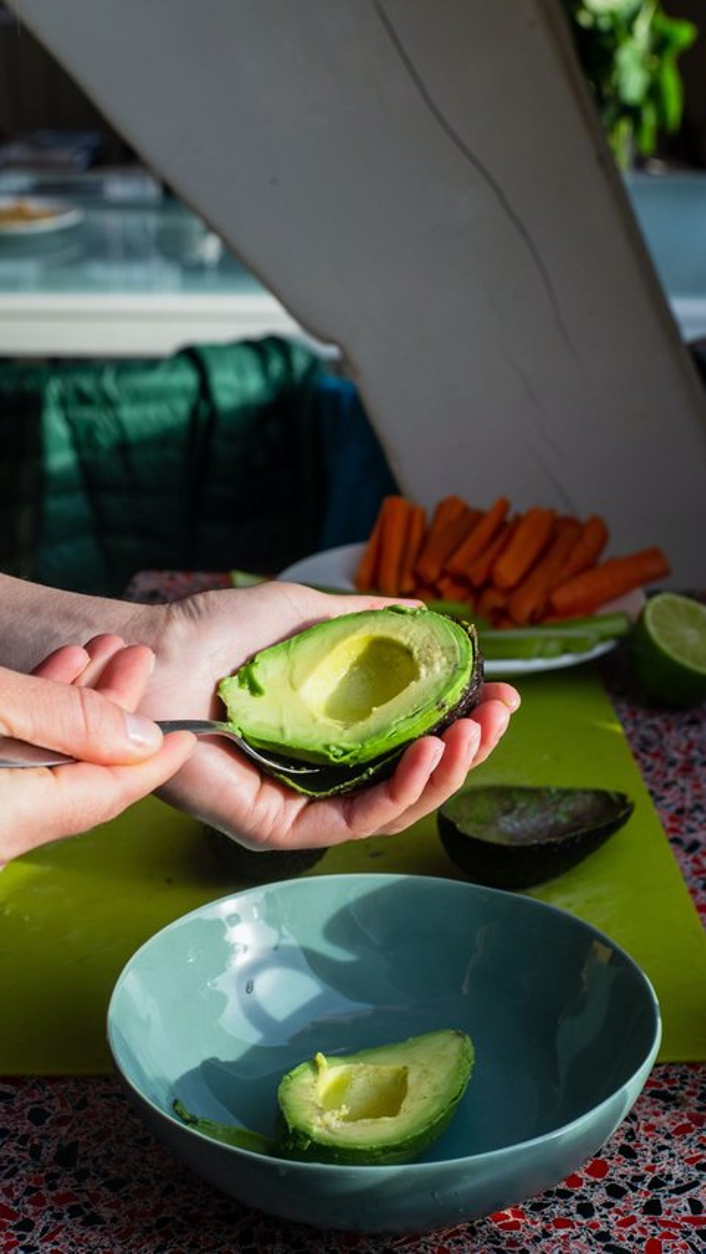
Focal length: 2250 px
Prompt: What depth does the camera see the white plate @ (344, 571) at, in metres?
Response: Looks like 1.388 m.

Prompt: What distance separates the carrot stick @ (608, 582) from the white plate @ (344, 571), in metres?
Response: About 0.166 m.

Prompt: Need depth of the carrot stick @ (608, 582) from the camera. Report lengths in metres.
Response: It's 1.334 m away.

